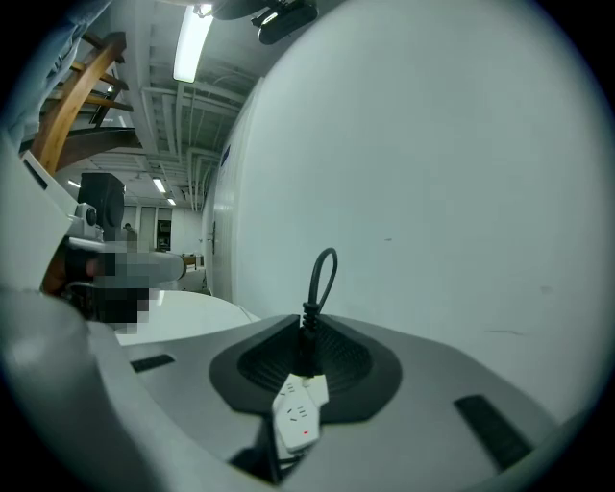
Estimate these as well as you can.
Query: What is the distance between the spot at pixel (218, 125) and the black plug at (307, 347), measured point to point?
Result: 1692mm.
Query: In terms of depth, which comes first from the camera: the spot at pixel (286, 205) or the black plug at (307, 347)?
Result: The black plug at (307, 347).
Query: How far apart, point to point, are the spot at pixel (286, 205) and the spot at pixel (355, 182)?
Result: 170mm.
Query: Are the camera and the spot at pixel (384, 311) more than 70mm apart? Write 1 for yes and 0 for no.
Result: 1
Query: Tell me the distance from the camera to the spot at pixel (234, 178).
Result: 727mm.
Query: how far away is the spot at pixel (218, 125) from the camera in this shot
Result: 981mm.
Query: Say how far the spot at pixel (384, 311) is from the spot at pixel (234, 178).
Result: 894mm.
Query: What depth does the camera see the spot at pixel (378, 218) at?
Result: 162mm.
